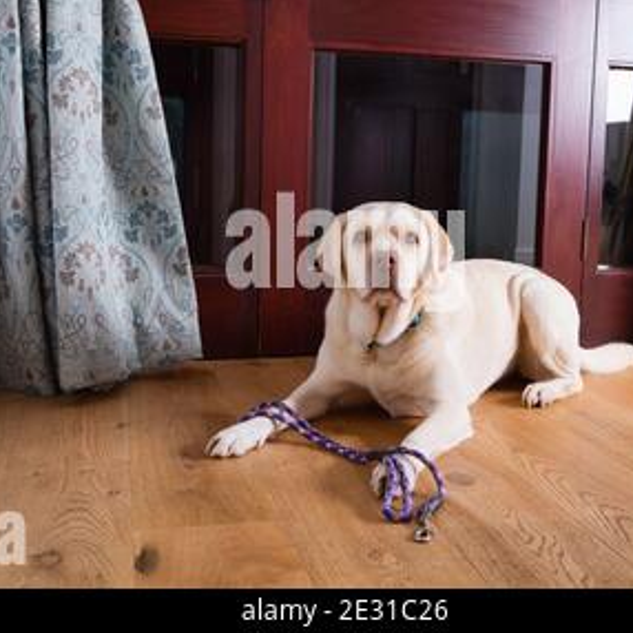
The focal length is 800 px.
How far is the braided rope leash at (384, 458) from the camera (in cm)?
115.9
